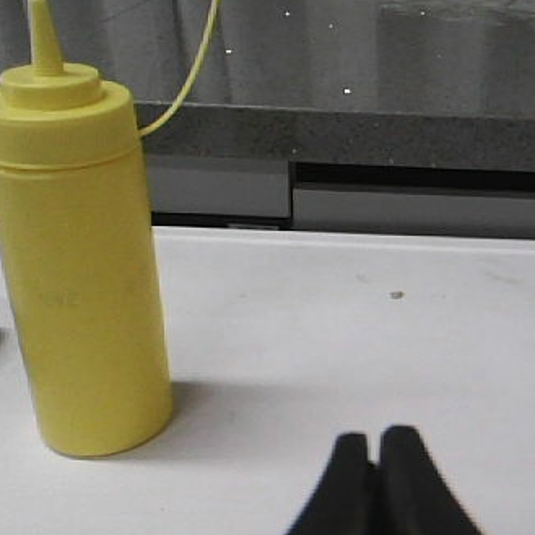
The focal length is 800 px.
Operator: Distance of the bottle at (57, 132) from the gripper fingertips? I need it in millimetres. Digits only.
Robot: 237
